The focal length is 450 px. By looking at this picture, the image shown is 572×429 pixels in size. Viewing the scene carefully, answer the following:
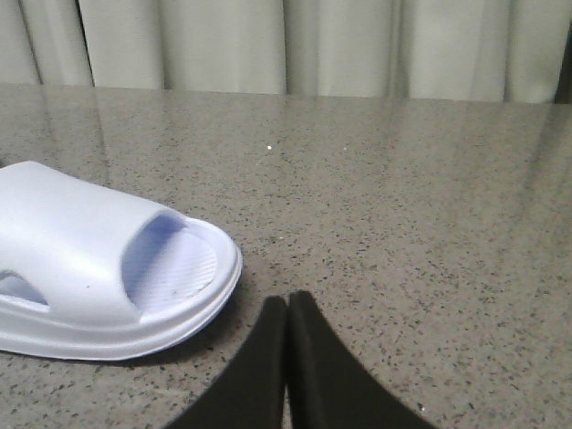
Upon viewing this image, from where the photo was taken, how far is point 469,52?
0.583 meters

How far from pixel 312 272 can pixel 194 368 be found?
0.292ft

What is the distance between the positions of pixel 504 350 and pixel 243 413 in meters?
0.179

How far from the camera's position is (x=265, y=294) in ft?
0.789

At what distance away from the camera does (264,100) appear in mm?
582

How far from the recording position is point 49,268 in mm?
187

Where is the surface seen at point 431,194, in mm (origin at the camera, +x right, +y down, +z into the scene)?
(114, -15, 350)

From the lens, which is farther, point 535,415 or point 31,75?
point 31,75

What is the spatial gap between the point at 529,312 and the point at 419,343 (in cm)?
6.6

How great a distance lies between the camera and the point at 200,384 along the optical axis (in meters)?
0.188

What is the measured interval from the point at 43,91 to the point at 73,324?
0.507m

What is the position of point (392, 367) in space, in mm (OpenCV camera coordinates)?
(47, 67, 197)

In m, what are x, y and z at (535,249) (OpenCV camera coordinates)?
(0.157, 0.022, 0.283)

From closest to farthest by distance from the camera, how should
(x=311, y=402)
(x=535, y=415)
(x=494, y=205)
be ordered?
(x=311, y=402) → (x=535, y=415) → (x=494, y=205)

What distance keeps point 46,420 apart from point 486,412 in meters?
0.170

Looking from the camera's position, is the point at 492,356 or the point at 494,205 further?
the point at 494,205

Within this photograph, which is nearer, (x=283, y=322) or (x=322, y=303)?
(x=283, y=322)

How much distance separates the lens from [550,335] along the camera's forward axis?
0.217 metres

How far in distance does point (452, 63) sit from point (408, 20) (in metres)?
0.082

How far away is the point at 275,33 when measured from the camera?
582mm

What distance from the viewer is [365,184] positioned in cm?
36.4

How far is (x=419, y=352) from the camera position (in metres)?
0.205

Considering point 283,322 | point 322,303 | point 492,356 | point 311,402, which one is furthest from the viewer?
point 322,303
